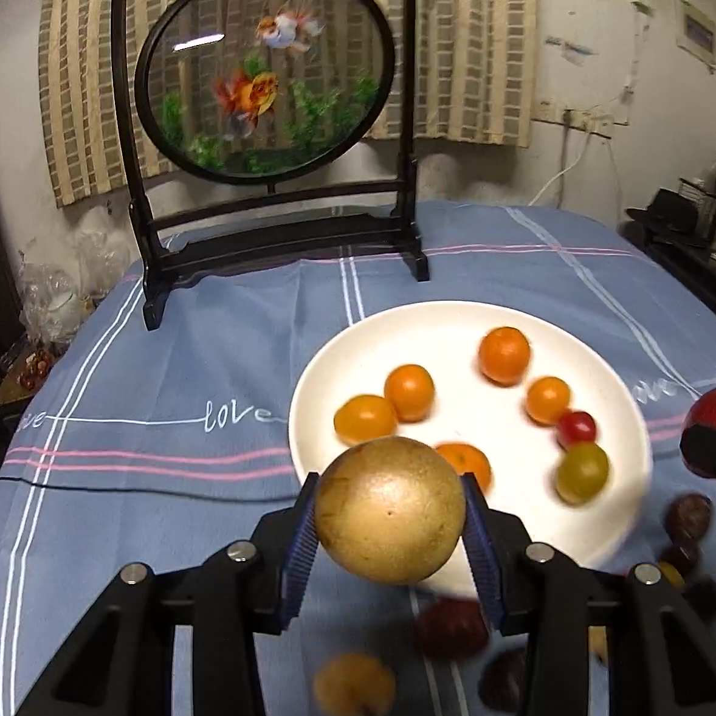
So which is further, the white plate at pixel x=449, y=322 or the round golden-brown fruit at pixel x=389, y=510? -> The white plate, it's more distant.
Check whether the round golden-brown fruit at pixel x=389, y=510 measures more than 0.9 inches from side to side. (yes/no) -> yes
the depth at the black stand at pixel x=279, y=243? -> Roughly 17 inches from the viewpoint.
